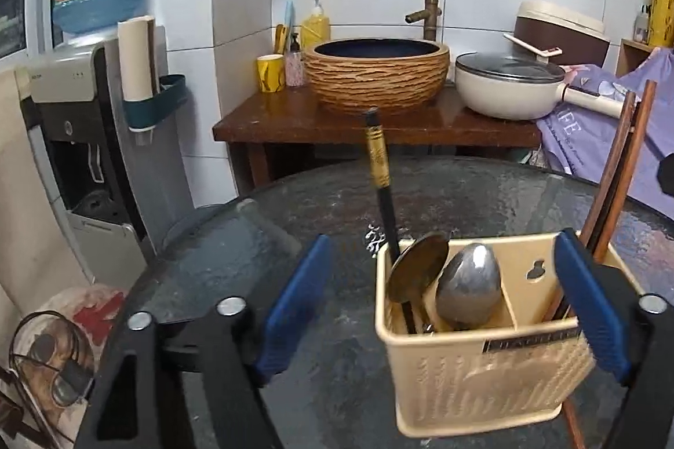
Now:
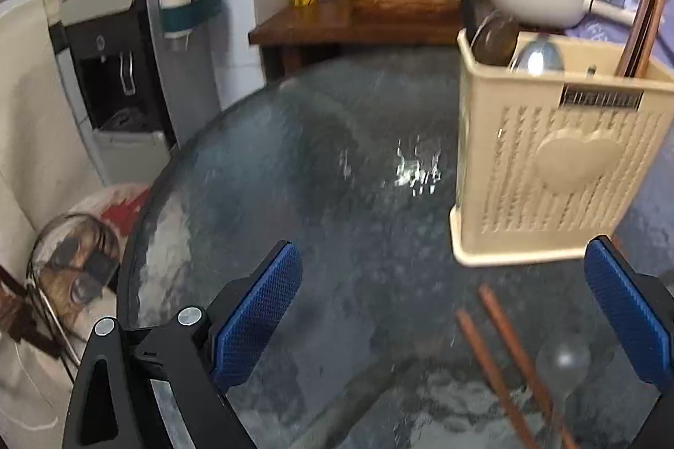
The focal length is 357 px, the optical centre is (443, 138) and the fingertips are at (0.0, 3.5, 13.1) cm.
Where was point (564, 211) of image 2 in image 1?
[504, 402]
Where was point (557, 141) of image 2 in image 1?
[485, 372]
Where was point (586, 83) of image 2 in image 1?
[512, 336]
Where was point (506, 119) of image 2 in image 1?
[428, 362]
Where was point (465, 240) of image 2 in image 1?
[407, 421]
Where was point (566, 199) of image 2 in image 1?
[503, 397]
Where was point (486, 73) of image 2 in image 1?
[399, 340]
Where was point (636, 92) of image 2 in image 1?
[571, 329]
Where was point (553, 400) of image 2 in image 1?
out of view
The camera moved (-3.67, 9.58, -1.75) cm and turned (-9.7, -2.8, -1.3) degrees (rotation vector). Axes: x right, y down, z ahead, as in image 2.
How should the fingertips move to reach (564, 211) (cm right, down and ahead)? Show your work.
Same point in image 1: (504, 402)
Lens distortion: too large to triangulate
Depth by eye ≈ 23.7 cm
Right of the camera ≈ 8.5 cm
Down from the camera ≈ 5.1 cm
From the fingertips = (right, down, depth) - fingertips = (8.5, 5.1, 23.7) - (0.0, 3.5, 13.1) = (8.5, 1.6, 10.6) cm
Between the fingers? no
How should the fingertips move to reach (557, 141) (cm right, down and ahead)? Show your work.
Same point in image 1: (485, 372)
Lens distortion: too large to triangulate
Depth by eye ≈ 19.5 cm
Right of the camera ≈ 6.4 cm
Down from the camera ≈ 0.1 cm
From the fingertips = (right, down, depth) - fingertips = (6.4, 0.1, 19.5) - (0.0, 3.5, 13.1) = (6.4, -3.4, 6.4) cm
Between the fingers? no
